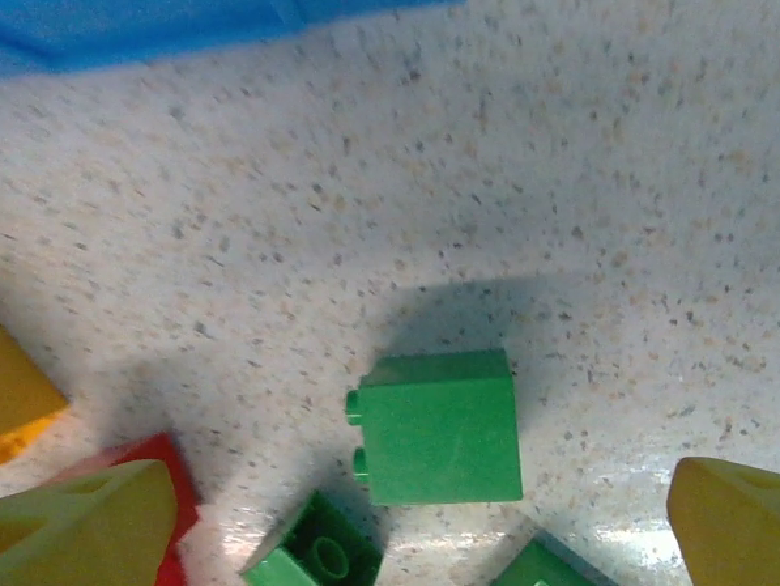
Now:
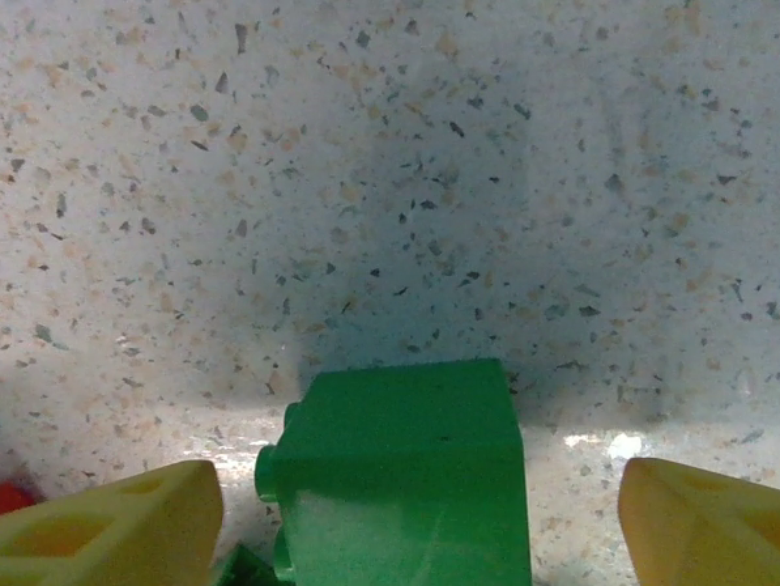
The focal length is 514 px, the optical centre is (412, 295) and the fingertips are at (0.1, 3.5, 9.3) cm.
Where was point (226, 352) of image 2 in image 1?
[321, 343]
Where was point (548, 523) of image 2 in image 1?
[542, 478]
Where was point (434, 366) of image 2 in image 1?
[461, 353]
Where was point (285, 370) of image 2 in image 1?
[359, 357]
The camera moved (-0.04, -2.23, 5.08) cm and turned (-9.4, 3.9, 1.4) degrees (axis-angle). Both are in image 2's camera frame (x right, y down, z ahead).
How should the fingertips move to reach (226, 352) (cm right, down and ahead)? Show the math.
Same point in image 1: (321, 343)
Lens distortion: small
Corrected for the turn = (321, 343) rotated by (9.4, -3.9, -1.4) degrees = (285, 261)
Disparity in y = 261 - 352 = -91 px
Pixels from centre = 261 - 295 = -34 px
Depth = (focal length * move down - pixels from centre * move ahead) / disparity = (514 * (-2.23) - (-34) * 5.08) / (-91) = (-1146.22 - (-172.72)) / (-91) = -973.5 / (-91) = 10.7 cm
Right of the camera = (x - centre x) * depth / focal length = (226 - 412) * 10.7 / 514 = -3.9 cm
Down from the camera = (y - centre y) * depth / focal length = (352 - 295) * 10.7 / 514 = 1.2 cm
From the fingertips = (right, down, depth) - fingertips = (-3.9, 1.2, 10.7) - (0.1, 3.5, 9.3) = (-4.0, -2.3, 1.4) cm
Is that point where the fingertips would close? no
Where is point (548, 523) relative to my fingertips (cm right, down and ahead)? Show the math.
Same point in image 1: (542, 478)
Lens distortion: small
Corrected for the turn = (542, 478) rotated by (9.4, -3.9, -1.4) degrees = (504, 383)
Disparity in y = 383 - 523 = -140 px
Pixels from centre = 383 - 295 = 88 px
Depth = (focal length * move down - pixels from centre * move ahead) / disparity = (514 * (-2.23) - 88 * 5.08) / (-140) = (-1146.22 - 447.04) / (-140) = -1593.26 / (-140) = 11.4 cm
Right of the camera = (x - centre x) * depth / focal length = (548 - 412) * 11.4 / 514 = 3.0 cm
Down from the camera = (y - centre y) * depth / focal length = (523 - 295) * 11.4 / 514 = 5.1 cm
From the fingertips = (right, down, depth) - fingertips = (3.0, 5.1, 11.4) - (0.1, 3.5, 9.3) = (2.9, 1.6, 2.1) cm
Is that point where the fingertips would close? no
